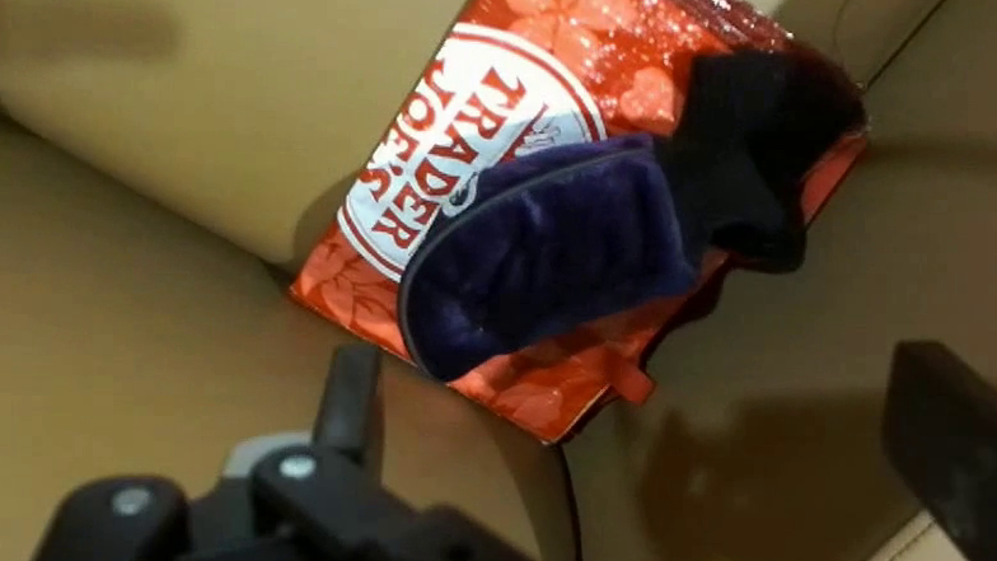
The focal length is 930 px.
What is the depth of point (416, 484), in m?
0.514
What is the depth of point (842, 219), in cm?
47.9
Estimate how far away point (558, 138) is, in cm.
49.7
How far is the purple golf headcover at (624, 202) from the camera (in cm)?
47.5
